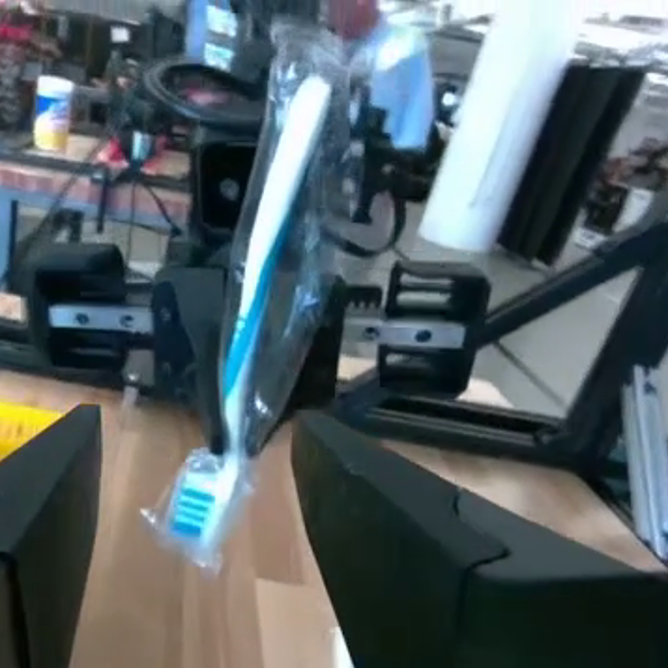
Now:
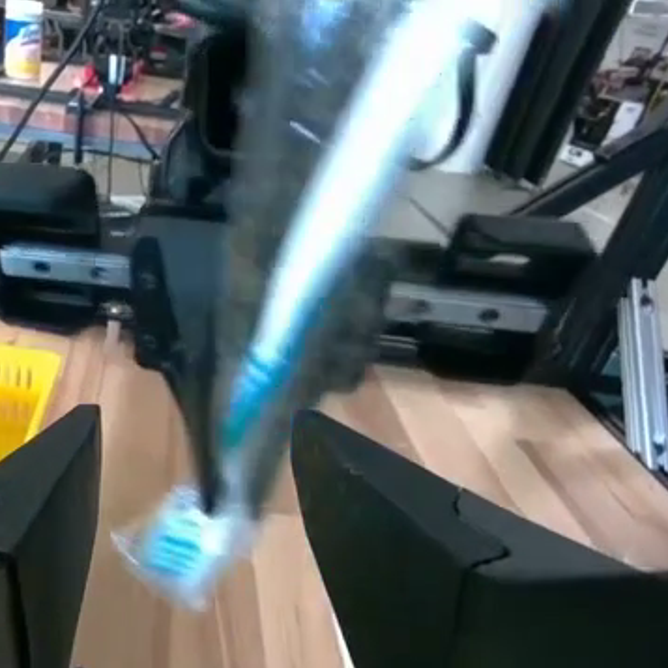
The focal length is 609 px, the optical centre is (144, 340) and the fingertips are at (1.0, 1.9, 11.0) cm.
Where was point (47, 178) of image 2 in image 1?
[85, 248]
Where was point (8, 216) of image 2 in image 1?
[59, 275]
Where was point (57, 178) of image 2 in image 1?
[93, 248]
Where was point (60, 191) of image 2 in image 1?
[97, 258]
